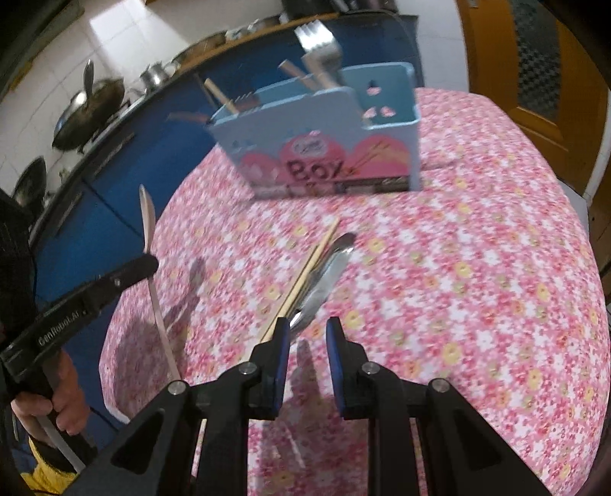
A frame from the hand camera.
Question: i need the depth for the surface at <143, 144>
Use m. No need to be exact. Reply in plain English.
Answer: The range from the camera to the surface at <143, 144> is 0.41m.

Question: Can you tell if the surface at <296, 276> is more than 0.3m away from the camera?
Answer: No

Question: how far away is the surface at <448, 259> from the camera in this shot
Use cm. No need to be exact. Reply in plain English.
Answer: Along the camera's viewing axis, the surface at <448, 259> is 15cm out.

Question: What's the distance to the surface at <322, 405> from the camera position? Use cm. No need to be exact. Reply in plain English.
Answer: The distance from the camera to the surface at <322, 405> is 13cm.

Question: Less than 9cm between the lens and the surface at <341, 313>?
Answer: No

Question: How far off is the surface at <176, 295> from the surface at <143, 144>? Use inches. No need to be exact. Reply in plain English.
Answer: Measured point to point, the surface at <143, 144> and the surface at <176, 295> are 18in apart.

